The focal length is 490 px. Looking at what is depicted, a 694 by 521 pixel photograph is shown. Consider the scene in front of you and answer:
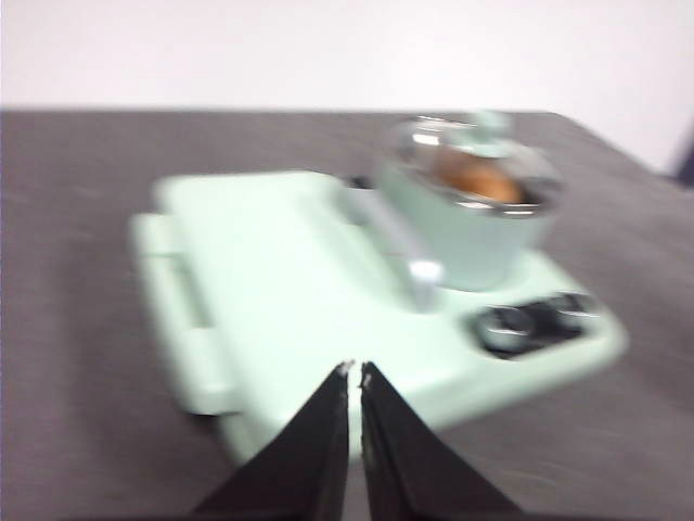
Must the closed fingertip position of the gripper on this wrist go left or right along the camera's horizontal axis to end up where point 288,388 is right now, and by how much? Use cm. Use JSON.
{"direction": "left", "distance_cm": 3.9}

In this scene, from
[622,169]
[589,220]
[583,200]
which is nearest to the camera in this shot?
[589,220]

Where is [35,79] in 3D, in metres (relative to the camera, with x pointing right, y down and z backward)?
(-0.390, -0.221, -0.601)

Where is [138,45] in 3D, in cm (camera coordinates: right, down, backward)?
(-27.6, -27.5, -62.9)

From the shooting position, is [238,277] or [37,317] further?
[37,317]

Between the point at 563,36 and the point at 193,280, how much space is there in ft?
2.966

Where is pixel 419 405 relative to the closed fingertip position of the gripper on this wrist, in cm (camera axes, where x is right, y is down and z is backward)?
(4.0, 6.2, -19.0)

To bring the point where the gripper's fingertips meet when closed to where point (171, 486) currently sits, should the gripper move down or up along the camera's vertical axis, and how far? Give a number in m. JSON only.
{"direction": "down", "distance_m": 0.112}

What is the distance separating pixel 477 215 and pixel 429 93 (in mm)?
579

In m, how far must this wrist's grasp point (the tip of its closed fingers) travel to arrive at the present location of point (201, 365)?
0.194

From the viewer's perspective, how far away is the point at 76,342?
0.377 meters

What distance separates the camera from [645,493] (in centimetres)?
37.9

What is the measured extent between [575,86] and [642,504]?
2.986 feet

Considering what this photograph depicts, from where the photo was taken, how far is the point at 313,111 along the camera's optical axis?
809 millimetres

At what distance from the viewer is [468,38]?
85.6 centimetres

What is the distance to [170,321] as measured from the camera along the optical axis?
0.321m

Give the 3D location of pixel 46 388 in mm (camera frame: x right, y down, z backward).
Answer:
(-214, 88, -343)

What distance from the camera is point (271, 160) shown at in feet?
2.150

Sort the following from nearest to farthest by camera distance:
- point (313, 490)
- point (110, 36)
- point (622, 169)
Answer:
point (313, 490)
point (110, 36)
point (622, 169)

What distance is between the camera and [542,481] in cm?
36.9

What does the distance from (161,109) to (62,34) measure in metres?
0.146

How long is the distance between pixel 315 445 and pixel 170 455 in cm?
28.5

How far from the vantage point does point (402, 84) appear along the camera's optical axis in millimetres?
858

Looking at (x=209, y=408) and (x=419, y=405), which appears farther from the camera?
(x=419, y=405)

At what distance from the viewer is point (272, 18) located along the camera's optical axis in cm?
68.5

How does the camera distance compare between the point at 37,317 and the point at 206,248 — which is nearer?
the point at 206,248

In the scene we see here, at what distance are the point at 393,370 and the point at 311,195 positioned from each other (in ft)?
0.648
